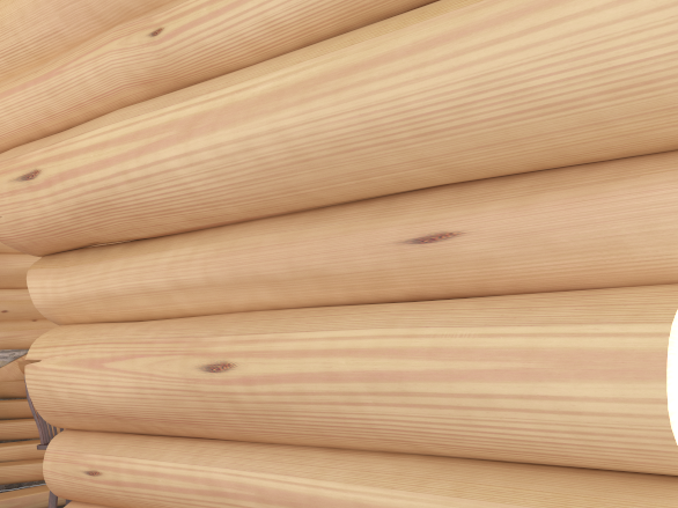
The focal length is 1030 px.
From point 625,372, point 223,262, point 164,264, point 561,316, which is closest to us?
point 625,372

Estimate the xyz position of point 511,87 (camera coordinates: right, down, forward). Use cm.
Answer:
(42, -40, 255)

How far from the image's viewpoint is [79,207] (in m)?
4.00

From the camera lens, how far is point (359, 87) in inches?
114

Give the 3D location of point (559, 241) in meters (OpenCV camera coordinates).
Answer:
(0.55, -0.03, 2.60)

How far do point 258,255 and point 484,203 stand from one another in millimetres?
913

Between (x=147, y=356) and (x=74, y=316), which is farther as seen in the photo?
(x=74, y=316)

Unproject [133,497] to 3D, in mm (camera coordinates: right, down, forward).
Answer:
(-778, 922, 3814)

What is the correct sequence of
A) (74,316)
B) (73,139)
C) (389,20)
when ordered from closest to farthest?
(389,20), (73,139), (74,316)

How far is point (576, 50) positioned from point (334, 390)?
1.17 m

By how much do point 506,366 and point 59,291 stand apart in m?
2.38

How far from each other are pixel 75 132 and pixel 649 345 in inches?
102

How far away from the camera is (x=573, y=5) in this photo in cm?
243

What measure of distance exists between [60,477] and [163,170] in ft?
4.86

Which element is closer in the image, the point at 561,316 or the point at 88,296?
the point at 561,316

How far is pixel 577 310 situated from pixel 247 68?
1463mm

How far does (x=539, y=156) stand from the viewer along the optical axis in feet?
8.73

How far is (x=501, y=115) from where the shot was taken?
2.60 m

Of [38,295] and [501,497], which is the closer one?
[501,497]

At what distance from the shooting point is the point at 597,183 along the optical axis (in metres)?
2.56

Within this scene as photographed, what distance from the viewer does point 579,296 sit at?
2.59 metres

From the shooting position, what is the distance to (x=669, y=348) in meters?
2.30

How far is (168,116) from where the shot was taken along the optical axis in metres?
3.59
